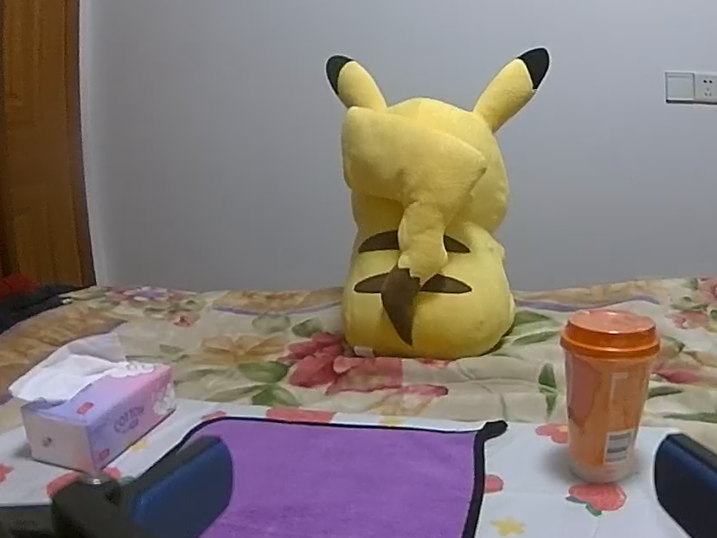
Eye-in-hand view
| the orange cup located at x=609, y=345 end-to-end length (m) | 0.143 |
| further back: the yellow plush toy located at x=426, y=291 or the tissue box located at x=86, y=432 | yellow plush toy |
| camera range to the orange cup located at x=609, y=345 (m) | 0.479 |
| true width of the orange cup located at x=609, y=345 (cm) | 6.4 |
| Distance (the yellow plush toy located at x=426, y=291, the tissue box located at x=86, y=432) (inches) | 18.1 |
